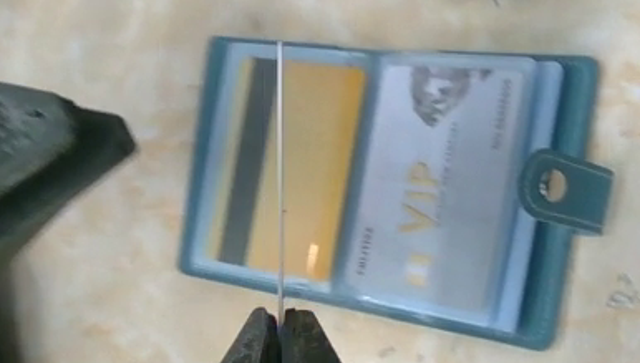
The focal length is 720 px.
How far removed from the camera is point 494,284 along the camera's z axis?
0.247 meters

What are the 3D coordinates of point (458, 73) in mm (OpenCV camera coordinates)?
(50, -39, 263)

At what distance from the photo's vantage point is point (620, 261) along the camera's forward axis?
0.242 m

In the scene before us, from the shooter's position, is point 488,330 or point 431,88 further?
point 431,88

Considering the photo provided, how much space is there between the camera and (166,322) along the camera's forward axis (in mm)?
324

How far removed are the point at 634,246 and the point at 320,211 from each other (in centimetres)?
11.4

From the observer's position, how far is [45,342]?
356mm

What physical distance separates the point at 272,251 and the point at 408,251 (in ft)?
0.198

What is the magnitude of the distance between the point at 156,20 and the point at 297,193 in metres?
0.126

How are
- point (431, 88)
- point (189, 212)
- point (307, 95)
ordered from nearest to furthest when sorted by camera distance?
point (431, 88) → point (307, 95) → point (189, 212)

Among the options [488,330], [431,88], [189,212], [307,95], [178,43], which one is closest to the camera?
[488,330]

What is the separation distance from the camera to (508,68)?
256 millimetres

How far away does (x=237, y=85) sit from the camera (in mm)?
309

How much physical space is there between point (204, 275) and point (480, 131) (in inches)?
4.95

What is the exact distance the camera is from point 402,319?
0.869ft

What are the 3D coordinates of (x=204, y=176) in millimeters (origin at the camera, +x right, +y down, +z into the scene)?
(-50, -2, 310)

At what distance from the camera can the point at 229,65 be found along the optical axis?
31.3 cm

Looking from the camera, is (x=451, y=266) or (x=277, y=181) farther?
(x=277, y=181)

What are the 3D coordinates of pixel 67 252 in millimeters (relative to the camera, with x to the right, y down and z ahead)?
(-128, 36, 358)

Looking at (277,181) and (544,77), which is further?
(277,181)

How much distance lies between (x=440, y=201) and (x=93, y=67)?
0.668 feet

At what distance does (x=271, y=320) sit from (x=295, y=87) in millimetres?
171

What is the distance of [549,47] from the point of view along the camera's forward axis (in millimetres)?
265
